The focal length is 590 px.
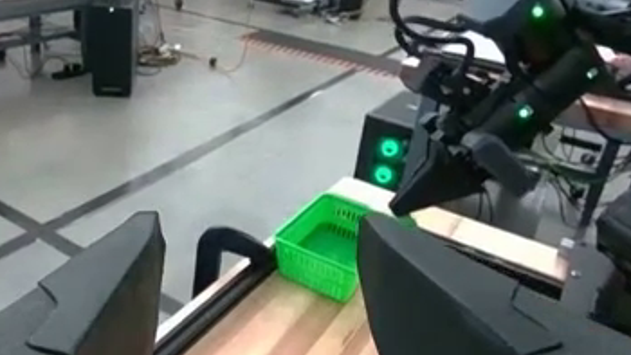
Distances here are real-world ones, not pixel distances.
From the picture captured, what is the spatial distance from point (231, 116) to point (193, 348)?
3082 mm

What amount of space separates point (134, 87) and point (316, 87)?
1315mm

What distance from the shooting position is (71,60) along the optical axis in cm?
391.7

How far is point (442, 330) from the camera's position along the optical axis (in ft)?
0.27

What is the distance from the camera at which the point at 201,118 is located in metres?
3.50

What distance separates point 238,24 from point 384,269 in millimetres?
5801

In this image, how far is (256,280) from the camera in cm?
70.6

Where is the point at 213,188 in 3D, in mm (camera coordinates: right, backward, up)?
(-485, -2733, -51)

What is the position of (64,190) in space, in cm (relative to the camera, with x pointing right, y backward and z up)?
(-113.1, -249.7, -6.1)

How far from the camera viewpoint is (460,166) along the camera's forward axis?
20.72 inches

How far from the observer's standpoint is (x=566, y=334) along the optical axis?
7.1cm

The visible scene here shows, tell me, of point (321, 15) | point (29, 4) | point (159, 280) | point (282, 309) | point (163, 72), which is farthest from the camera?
point (321, 15)

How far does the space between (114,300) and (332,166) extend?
3093mm

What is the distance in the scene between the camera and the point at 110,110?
3388mm

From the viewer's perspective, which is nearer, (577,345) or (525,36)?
(577,345)

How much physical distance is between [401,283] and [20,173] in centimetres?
283.2

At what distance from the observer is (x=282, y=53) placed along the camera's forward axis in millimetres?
5062

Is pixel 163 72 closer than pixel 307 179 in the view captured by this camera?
No

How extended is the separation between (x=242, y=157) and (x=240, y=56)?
1.93 meters

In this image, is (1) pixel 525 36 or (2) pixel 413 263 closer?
(2) pixel 413 263

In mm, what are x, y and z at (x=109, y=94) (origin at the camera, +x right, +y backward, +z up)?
(-1353, -3659, 543)

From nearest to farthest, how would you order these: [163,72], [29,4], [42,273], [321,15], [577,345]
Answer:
1. [577,345]
2. [42,273]
3. [29,4]
4. [163,72]
5. [321,15]

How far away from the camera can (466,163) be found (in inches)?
20.63
